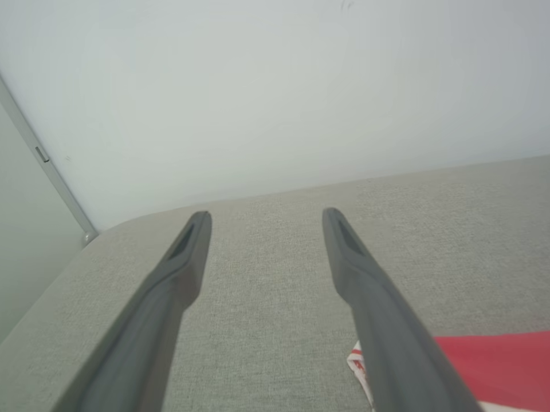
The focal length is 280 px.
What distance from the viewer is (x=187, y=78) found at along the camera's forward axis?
53.3cm

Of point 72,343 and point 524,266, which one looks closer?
point 524,266

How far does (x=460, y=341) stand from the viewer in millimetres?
202

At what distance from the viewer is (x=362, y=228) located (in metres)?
0.34

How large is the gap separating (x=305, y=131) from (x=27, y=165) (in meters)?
0.58

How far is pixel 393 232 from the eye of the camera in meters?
0.32

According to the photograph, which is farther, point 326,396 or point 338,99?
point 338,99

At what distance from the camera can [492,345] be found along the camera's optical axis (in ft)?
0.64

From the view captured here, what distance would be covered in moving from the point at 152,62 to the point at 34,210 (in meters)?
0.40

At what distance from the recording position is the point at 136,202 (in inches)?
27.35

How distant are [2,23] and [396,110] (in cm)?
75.9

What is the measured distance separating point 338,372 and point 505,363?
114mm

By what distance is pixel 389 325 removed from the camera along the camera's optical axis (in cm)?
6.3

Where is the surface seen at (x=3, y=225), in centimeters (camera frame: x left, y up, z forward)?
(50.9, -3.7, 51.8)

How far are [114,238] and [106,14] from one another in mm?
393

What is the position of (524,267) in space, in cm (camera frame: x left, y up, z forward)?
(-22.6, -5.6, 24.2)

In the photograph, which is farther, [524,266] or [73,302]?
[73,302]

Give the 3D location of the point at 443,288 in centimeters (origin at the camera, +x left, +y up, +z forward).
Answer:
(-14.9, -7.3, 24.3)

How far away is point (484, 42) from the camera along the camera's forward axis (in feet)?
1.55

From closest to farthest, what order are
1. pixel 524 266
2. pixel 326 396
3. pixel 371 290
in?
pixel 371 290 → pixel 326 396 → pixel 524 266

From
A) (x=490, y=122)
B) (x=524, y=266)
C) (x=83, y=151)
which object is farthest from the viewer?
(x=83, y=151)

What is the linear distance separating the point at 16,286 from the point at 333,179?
668mm

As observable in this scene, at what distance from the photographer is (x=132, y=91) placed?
21.63 inches
